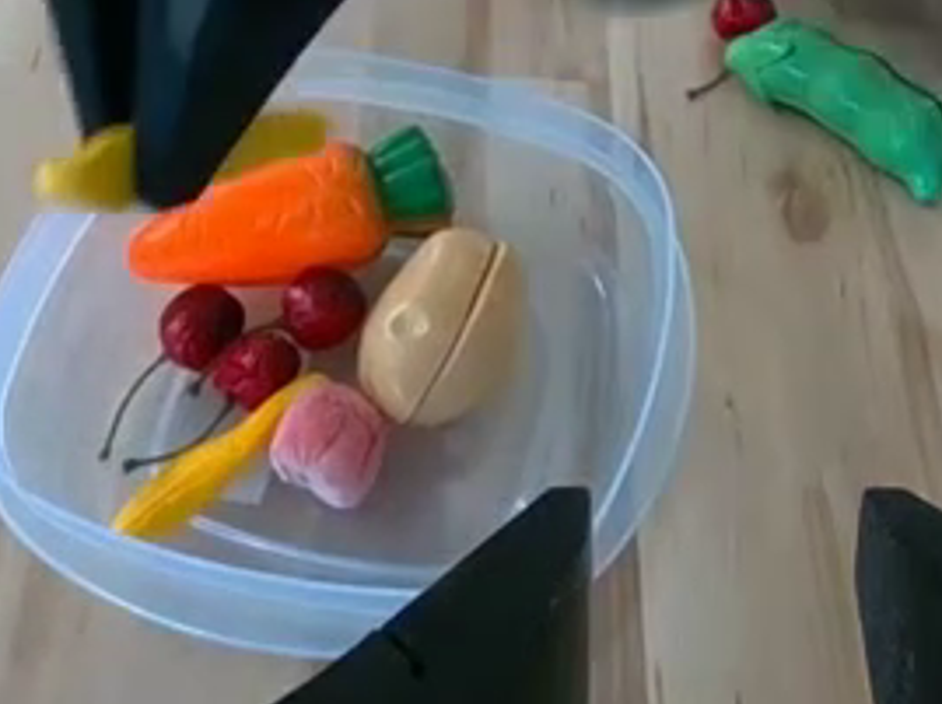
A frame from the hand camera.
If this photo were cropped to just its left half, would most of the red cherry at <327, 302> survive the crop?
yes
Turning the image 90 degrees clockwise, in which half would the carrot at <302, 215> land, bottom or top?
top
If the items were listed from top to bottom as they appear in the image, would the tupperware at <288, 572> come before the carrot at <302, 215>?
no
